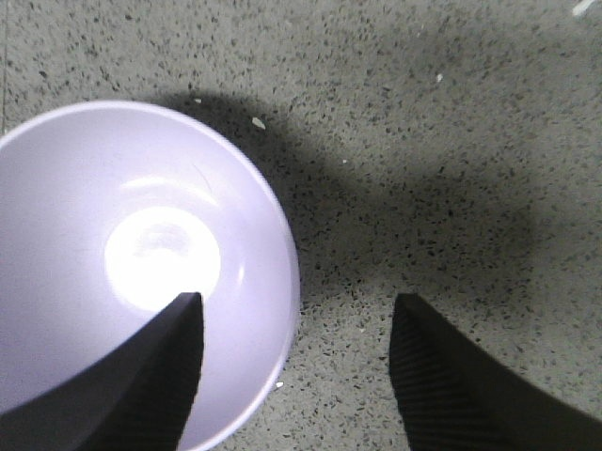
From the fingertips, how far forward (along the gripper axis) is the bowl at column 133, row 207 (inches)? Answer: Roughly 4.0 inches.
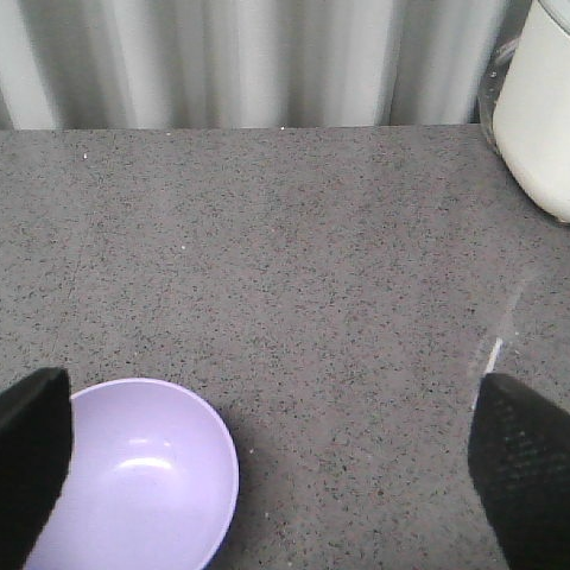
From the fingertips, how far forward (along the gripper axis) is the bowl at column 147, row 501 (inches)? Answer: Roughly 7.5 inches.
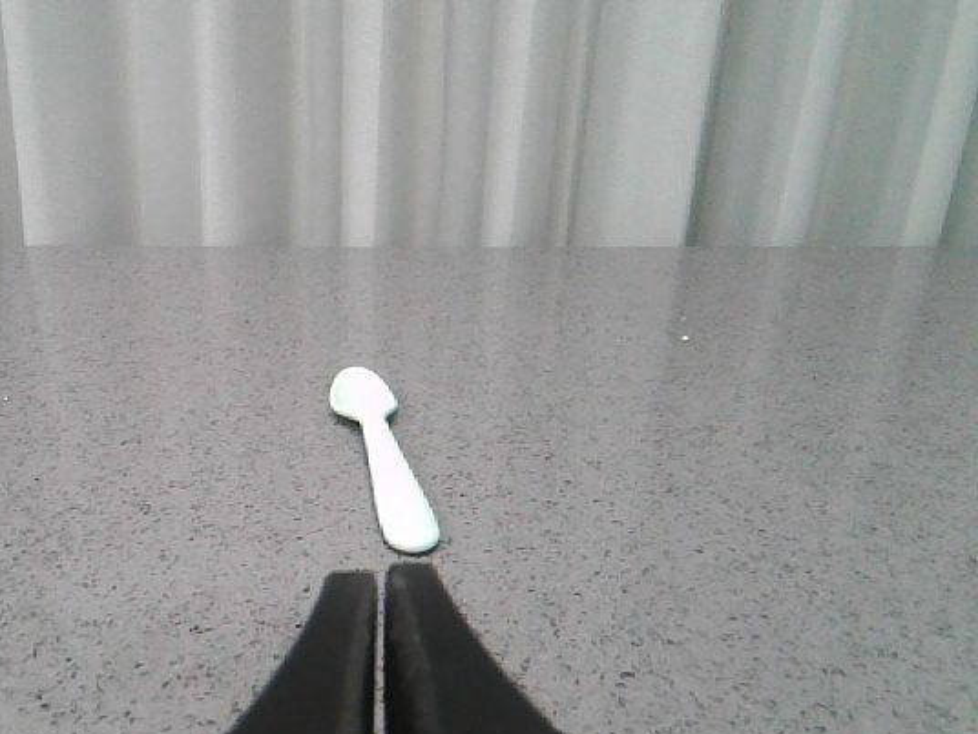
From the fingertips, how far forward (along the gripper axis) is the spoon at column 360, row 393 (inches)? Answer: Roughly 12.7 inches.
